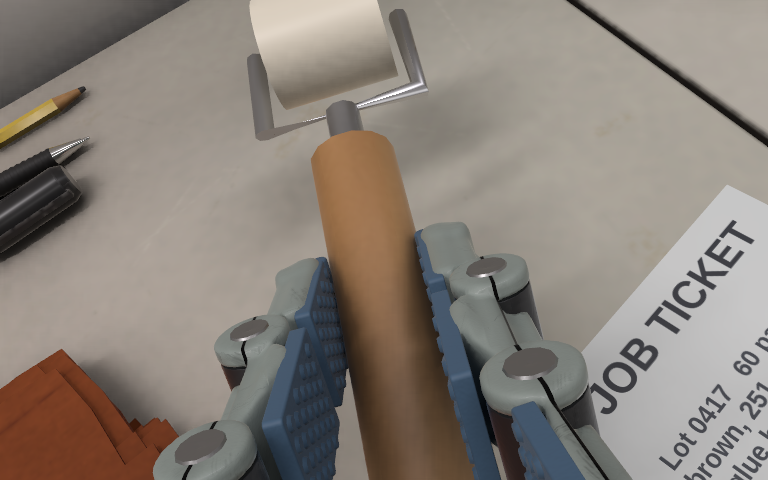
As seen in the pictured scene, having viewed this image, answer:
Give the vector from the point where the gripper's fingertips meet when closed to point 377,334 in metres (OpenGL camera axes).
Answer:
(-0.001, -0.003, 0.004)

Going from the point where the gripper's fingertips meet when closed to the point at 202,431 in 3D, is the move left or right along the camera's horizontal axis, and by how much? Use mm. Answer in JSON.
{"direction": "left", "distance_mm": 29}

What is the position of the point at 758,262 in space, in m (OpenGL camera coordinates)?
(0.121, -0.007, -0.236)

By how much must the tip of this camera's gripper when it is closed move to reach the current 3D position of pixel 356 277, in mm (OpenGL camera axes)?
(-6, 10, -6)

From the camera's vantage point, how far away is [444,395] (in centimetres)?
15.9

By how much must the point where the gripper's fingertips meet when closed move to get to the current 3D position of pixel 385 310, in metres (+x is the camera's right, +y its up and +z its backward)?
(0.001, 0.002, 0.001)

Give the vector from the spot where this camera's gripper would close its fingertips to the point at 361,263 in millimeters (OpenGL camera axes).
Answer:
(-5, 13, -6)

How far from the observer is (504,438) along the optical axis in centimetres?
10.9

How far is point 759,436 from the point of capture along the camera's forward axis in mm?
208

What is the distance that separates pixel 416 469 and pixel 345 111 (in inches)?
4.14

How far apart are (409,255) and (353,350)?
0.027m

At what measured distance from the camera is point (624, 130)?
27.7 centimetres

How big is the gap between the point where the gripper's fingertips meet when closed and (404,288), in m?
0.009

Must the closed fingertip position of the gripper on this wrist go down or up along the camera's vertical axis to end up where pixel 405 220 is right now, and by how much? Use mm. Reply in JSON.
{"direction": "up", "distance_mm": 24}

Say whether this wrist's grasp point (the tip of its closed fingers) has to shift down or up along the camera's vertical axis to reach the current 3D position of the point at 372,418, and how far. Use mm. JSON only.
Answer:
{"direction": "down", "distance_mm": 20}

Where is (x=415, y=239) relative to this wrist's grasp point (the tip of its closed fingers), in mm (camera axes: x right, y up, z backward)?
(8, 19, -13)

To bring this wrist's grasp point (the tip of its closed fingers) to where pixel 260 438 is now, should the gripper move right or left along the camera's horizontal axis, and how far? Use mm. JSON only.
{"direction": "left", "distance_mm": 21}

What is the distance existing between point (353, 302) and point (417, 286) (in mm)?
16

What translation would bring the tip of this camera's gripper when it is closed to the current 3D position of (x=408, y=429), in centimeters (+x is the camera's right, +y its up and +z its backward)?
(0.5, -2.1, 1.6)

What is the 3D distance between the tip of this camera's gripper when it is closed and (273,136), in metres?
0.078
